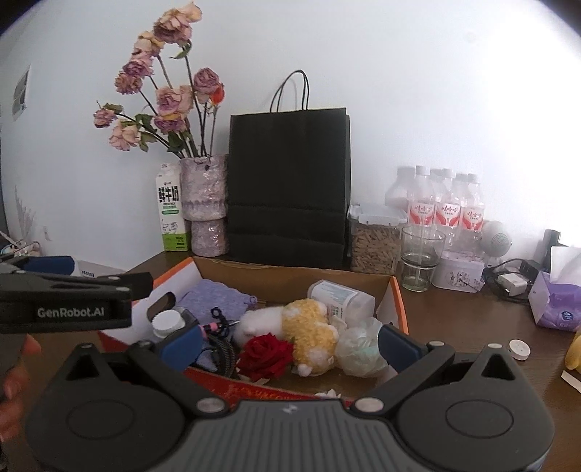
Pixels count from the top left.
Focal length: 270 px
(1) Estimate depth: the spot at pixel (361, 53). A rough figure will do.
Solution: Around 0.46 metres.
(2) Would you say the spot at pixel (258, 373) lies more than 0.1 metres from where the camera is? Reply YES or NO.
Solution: YES
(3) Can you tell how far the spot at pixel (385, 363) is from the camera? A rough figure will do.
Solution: About 0.25 metres from the camera.
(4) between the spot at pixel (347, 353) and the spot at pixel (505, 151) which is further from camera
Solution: The spot at pixel (505, 151) is the more distant one.
